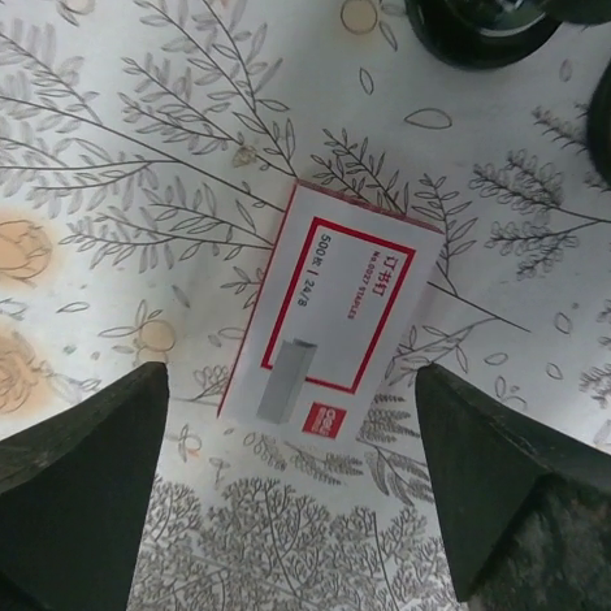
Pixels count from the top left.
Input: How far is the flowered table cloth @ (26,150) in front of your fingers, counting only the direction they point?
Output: Approx. 0.038 m.
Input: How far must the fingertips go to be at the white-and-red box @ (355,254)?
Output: The gap is 0.036 m.
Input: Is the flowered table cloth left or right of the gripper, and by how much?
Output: 0.066 m to the left, more or less.
